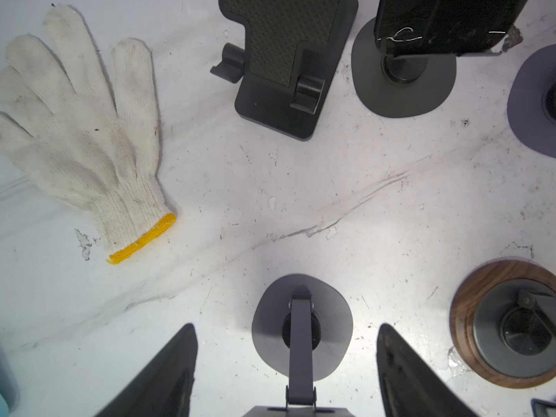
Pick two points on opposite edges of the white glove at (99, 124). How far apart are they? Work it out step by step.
Physical size ≈ 13.6 cm
Edges: (38, 186), (152, 72)
Apparent size = √((152 - 38)² + (186 - 72)²) = 161 px
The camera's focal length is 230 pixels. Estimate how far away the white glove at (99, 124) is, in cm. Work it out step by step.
Distance = focal length · physical size / apparent size = 230 · 13.6 / 161 = 19.4 cm
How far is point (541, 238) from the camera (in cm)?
18.7
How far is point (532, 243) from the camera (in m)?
0.187
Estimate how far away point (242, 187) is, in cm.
20.2
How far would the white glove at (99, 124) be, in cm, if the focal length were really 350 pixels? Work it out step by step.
Distance = focal length · physical size / apparent size = 350 · 13.6 / 161 = 29.6 cm
